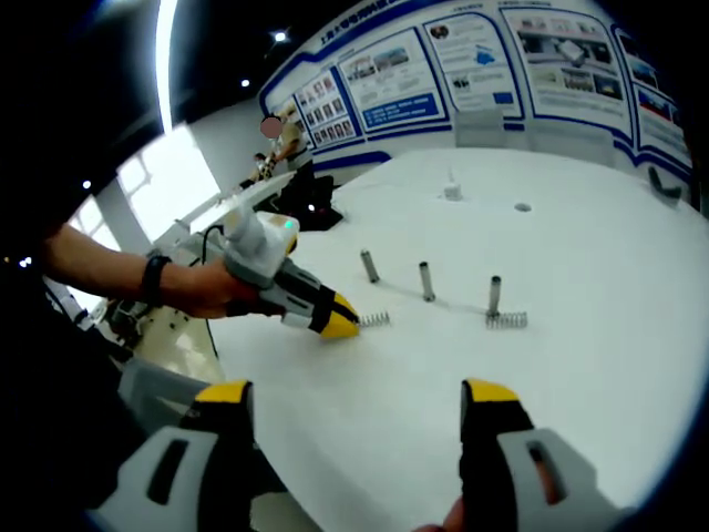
Question: When you look at this picture and think about how far things are from the camera, which would you say is nearer, the loose spring seen at (509, 319) or the surface at (222, 388)?
Answer: surface at (222, 388)

Question: How far back from the lens is the surface at (299, 331) (meters)?
Answer: 0.333

Question: What distance separates the surface at (522, 396) from the camera (meters)?
Answer: 0.158

Question: How much further away from here is the surface at (291, 82) than the surface at (384, 326) (meters)?
Answer: 2.292

Question: Say which is nearer to the lens: the surface at (403, 413) or the surface at (407, 89).
Answer: surface at (403, 413)

